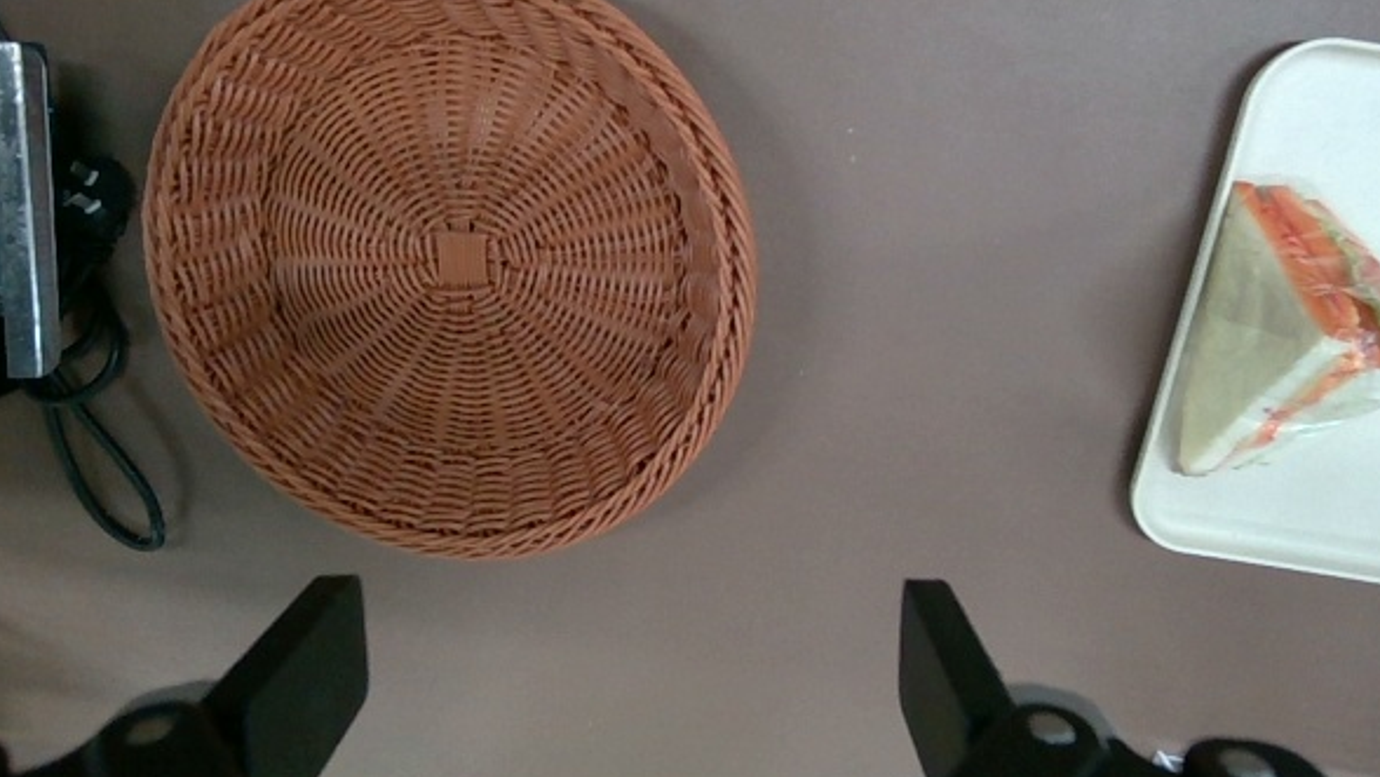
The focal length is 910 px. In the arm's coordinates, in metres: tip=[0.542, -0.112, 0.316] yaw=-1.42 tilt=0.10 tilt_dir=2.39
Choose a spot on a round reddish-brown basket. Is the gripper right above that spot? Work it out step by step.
Round reddish-brown basket: at (449, 235)
Spot straight below the gripper: (721, 285)
Offset right in the picture ≈ -0.139 m
Offset up in the picture ≈ 0.015 m
Picture right, in the arm's axes = (cos(yaw), sin(yaw)) = (cos(-1.42), sin(-1.42)) = (0.150, -0.989)
Picture up, in the arm's axes = (-sin(yaw), cos(yaw)) = (0.989, 0.150)
Move = offset right · picture right + offset up · picture up = -0.139 · (0.150, -0.989) + 0.015 · (0.989, 0.150) = (-0.006, 0.140) m
Goal = tip + move = (0.542, -0.112) + (-0.006, 0.140) = (0.536, 0.028) m
Distance to move = √((-0.006)² + 0.140²) = 0.140 m
Lined up (within 0.02 m)? 0.140 ≥ 0.02, so no
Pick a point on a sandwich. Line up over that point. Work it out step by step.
Sandwich: at (1303, 341)
Spot straight below the gripper: (721, 285)
Offset right in the picture ≈ 0.238 m
Offset up in the picture ≈ -0.014 m
Picture right, in the arm's axes = (cos(yaw), sin(yaw)) = (cos(-1.42), sin(-1.42)) = (0.150, -0.989)
Picture up, in the arm's axes = (-sin(yaw), cos(yaw)) = (0.989, 0.150)
Move = offset right · picture right + offset up · picture up = 0.238 · (0.150, -0.989) + (-0.014) · (0.989, 0.150) = (0.022, -0.237) m
Goal = tip + move = (0.542, -0.112) + (0.022, -0.237) = (0.564, -0.349) m
Distance to move = √(0.022² + (-0.237)²) = 0.238 m
Lined up already (within 0.02 m)? 0.238 ≥ 0.02, so no
